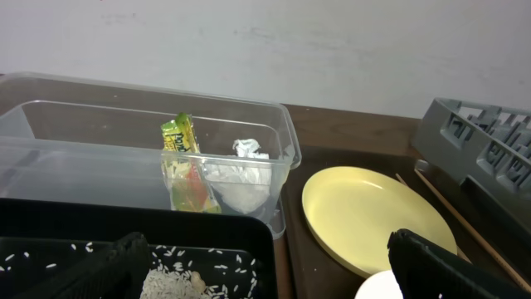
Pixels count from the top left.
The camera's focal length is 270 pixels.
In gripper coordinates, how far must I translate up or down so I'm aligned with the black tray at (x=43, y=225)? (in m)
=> Down 0.098 m.
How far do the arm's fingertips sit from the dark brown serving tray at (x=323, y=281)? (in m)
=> 0.201 m.
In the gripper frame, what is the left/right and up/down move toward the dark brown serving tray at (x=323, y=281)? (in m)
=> Right 0.056 m, down 0.159 m.
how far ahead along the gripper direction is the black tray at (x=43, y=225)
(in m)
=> 0.118 m.
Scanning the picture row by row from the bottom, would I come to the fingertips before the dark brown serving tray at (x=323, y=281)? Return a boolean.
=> False.
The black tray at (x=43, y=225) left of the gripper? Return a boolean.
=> True
